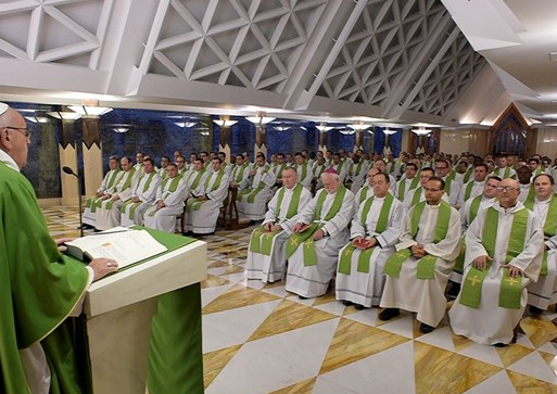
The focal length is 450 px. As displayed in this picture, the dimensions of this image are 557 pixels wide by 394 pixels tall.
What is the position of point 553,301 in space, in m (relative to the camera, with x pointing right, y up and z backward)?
(2.98, -1.14, -4.95)

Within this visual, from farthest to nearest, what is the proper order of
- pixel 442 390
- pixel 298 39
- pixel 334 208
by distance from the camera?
pixel 298 39
pixel 334 208
pixel 442 390

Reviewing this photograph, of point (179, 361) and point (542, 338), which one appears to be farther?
point (542, 338)

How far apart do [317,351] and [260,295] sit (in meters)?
1.59

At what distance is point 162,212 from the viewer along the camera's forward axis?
8.47 m

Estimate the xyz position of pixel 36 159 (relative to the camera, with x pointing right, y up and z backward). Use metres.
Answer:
(-7.27, 1.14, -13.25)

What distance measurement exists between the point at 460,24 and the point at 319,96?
8767 mm

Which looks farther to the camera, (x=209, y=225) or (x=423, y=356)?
(x=209, y=225)

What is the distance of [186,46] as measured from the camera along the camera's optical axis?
32.6 feet

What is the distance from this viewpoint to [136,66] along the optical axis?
9.19 meters

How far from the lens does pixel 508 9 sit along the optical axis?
3726 millimetres

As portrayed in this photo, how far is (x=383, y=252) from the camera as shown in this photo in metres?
5.12

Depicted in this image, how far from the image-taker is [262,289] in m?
5.69

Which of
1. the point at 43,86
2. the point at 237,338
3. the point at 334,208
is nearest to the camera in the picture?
the point at 237,338

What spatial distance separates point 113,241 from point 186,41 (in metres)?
8.39

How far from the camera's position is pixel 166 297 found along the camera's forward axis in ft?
8.92

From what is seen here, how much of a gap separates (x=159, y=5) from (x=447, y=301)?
7299mm

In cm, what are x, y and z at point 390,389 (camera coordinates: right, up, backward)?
(84, -145, -335)

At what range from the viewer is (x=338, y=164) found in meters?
14.2

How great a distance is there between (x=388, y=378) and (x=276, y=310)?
1.69 metres

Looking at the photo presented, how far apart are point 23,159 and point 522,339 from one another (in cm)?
443

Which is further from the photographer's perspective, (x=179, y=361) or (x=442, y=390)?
(x=442, y=390)

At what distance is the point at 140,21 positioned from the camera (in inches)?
341
